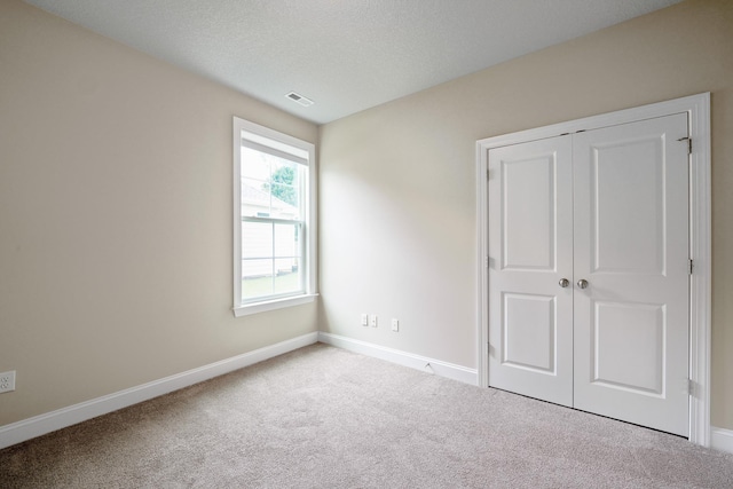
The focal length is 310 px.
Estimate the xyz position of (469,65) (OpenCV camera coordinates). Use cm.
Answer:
(85, -148, 259)

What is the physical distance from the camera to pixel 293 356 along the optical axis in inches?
132

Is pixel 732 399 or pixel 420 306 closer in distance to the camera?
pixel 732 399

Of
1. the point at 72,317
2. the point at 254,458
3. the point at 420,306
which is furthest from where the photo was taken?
the point at 420,306

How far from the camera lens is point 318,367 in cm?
307

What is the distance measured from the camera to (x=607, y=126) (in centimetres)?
215

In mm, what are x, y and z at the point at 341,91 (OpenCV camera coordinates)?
(-235, -1465, 2984)

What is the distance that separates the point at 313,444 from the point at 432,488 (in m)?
0.73

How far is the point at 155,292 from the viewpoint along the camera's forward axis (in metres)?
2.49

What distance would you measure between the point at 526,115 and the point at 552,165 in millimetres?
465

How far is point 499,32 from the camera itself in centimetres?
219

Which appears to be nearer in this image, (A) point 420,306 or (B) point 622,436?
(B) point 622,436

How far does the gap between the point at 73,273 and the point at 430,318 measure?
2.77m

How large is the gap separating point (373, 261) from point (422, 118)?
1518mm

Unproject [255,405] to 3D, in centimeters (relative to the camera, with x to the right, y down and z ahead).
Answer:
(-83, 121, 234)

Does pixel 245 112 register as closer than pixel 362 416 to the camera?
No

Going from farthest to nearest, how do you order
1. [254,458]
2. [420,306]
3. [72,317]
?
[420,306], [72,317], [254,458]

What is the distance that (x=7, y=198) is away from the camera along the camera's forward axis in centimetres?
187

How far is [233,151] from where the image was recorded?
2994 millimetres

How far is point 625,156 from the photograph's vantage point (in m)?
2.10

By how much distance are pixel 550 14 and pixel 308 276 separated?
3209 millimetres

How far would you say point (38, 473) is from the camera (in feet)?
5.34

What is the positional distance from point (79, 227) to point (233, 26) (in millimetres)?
1718
